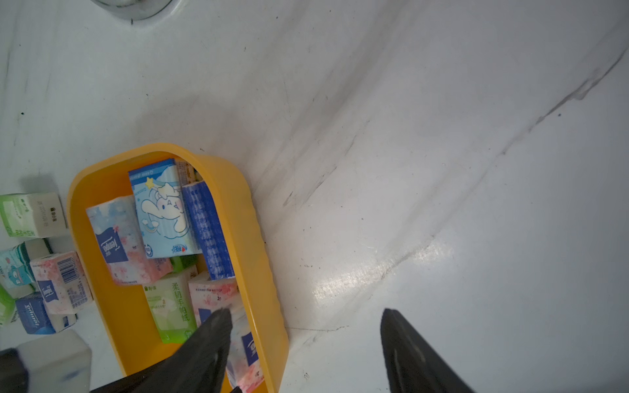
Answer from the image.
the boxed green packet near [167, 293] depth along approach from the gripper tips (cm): 10
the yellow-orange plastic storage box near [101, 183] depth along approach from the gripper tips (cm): 11
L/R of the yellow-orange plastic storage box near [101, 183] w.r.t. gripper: left
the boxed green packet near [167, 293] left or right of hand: left
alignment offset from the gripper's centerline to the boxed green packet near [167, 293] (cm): left: 14 / down: 10
